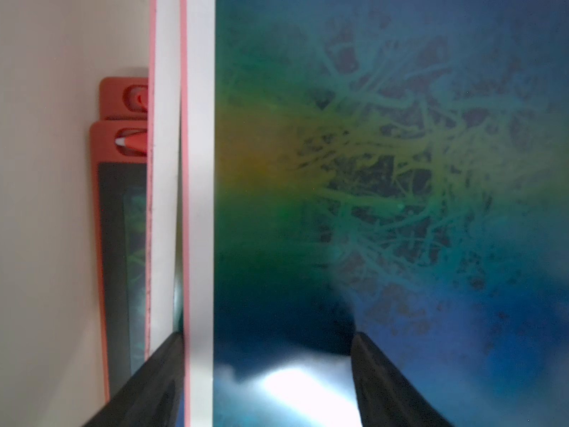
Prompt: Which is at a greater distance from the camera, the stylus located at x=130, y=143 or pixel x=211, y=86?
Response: It's the stylus located at x=130, y=143.

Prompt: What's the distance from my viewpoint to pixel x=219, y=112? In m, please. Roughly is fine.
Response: That's 0.08 m.

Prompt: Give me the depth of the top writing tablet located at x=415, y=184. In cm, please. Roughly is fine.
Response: Approximately 9 cm.

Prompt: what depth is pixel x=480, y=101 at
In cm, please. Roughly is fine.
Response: Maybe 9 cm.

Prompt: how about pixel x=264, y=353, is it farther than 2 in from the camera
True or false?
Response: true

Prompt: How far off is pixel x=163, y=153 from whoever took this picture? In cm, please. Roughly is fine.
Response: I'd estimate 8 cm.

